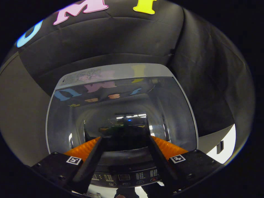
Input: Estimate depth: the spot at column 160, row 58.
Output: Approx. 69.7 cm
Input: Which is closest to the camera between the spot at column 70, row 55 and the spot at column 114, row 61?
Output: The spot at column 70, row 55
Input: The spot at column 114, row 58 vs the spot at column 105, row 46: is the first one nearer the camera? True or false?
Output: False
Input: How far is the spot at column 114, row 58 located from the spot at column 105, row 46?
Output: Approx. 13.2 cm
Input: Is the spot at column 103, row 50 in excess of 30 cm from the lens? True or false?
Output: True
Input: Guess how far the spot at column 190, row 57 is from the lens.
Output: Approx. 53.3 cm
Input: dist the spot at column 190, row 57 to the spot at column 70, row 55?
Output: Approx. 89.5 cm
